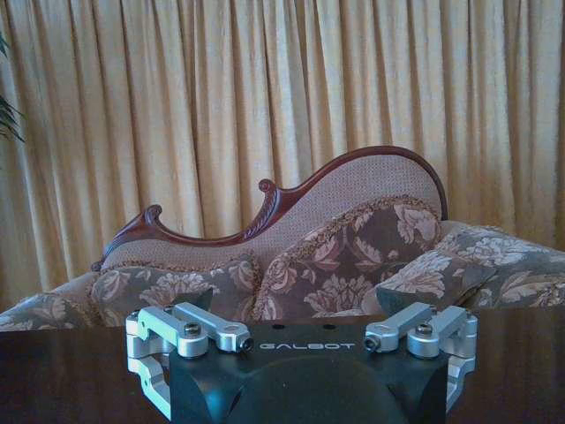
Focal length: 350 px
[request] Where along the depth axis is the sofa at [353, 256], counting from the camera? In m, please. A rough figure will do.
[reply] 1.33 m
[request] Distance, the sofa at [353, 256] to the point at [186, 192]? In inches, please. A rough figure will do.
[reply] 49 in
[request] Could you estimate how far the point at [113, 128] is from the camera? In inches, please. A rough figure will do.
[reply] 86 in
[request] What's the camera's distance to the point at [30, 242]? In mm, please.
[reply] 2297 mm
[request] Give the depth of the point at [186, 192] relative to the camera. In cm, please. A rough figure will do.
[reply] 219 cm
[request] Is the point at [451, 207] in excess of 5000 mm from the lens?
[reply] no
